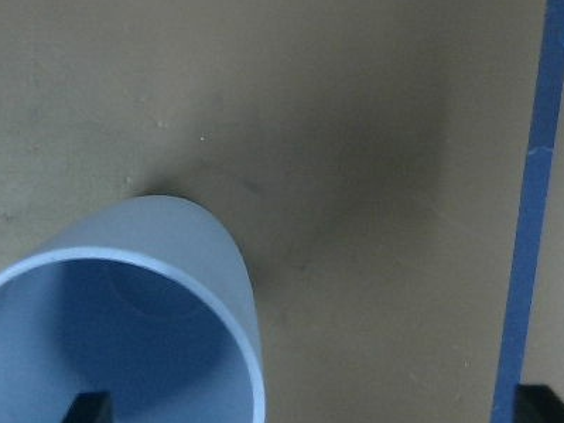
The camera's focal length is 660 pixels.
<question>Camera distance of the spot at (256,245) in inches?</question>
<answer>Roughly 10 inches</answer>
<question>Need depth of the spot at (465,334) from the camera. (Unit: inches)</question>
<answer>Roughly 10 inches</answer>
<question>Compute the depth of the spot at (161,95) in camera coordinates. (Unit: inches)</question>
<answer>Roughly 9 inches</answer>
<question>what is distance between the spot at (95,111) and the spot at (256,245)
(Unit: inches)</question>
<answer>Roughly 3 inches</answer>
